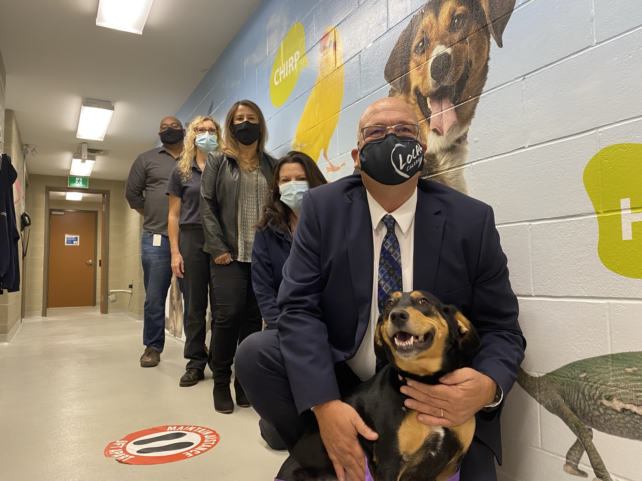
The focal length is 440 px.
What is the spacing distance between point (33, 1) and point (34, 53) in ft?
2.83

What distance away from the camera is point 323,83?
234 centimetres

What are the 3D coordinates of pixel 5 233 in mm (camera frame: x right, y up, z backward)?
(-2043, 46, -2826)

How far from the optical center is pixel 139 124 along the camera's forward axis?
5.70 m

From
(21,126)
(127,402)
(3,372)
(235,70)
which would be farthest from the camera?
(21,126)

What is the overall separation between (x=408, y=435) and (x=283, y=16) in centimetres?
266

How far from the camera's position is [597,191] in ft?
3.73

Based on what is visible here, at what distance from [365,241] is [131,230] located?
7699 millimetres

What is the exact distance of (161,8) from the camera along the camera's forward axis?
328 cm

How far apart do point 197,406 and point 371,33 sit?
6.45 ft

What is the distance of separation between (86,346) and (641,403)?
4406 mm

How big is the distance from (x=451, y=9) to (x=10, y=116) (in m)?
5.47

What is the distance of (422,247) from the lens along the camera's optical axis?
116 cm

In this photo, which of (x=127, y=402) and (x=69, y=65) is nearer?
(x=127, y=402)

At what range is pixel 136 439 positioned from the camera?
1761 millimetres

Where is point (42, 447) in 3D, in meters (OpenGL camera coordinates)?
(-1.07, -0.79, -1.67)

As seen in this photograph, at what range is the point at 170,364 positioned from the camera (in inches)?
129

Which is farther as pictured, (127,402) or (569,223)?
(127,402)

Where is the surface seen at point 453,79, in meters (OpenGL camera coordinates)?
(0.48, 0.58, -1.57)

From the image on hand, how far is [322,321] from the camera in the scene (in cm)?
122

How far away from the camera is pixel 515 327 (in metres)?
1.13

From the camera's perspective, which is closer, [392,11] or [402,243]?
[402,243]

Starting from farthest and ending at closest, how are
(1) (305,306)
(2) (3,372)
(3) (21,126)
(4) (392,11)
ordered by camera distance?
(3) (21,126), (2) (3,372), (4) (392,11), (1) (305,306)
